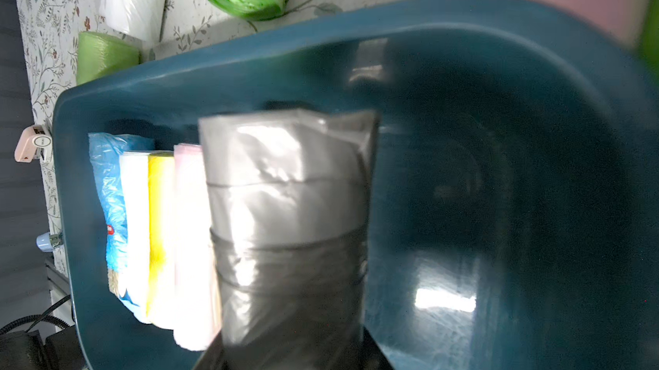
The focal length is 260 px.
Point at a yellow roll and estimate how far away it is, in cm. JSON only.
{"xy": [161, 169], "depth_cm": 19.8}
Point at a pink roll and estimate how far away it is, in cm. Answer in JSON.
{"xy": [195, 279], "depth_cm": 16.9}
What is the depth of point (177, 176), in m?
0.169
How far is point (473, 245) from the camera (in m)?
0.122
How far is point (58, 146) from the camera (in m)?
0.229
